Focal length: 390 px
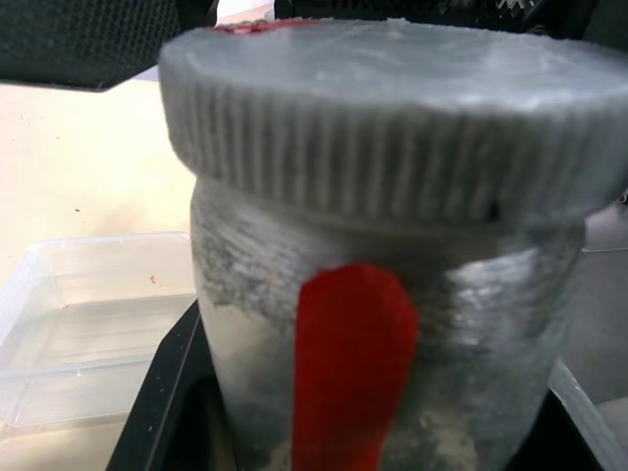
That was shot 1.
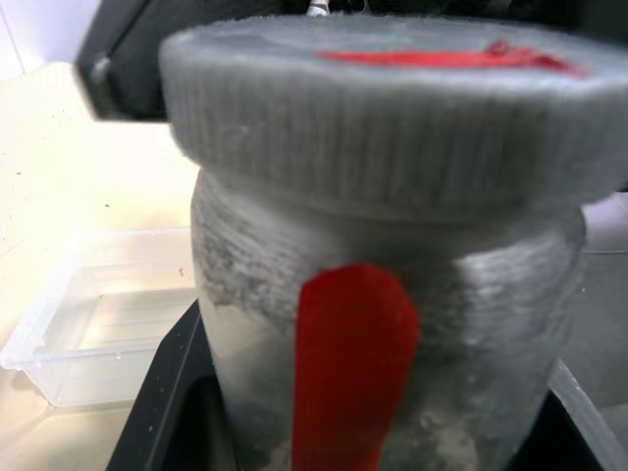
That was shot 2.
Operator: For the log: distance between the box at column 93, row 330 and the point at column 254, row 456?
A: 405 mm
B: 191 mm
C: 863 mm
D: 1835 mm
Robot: B: 191 mm
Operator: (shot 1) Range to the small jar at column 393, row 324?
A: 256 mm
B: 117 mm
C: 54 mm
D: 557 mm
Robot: C: 54 mm
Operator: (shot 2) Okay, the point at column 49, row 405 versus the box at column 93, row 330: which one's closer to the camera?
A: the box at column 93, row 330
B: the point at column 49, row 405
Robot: B: the point at column 49, row 405
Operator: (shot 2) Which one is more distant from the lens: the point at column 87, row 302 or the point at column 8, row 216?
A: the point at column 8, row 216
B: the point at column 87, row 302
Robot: A: the point at column 8, row 216
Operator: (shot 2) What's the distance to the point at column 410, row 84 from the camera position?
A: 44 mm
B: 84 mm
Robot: A: 44 mm
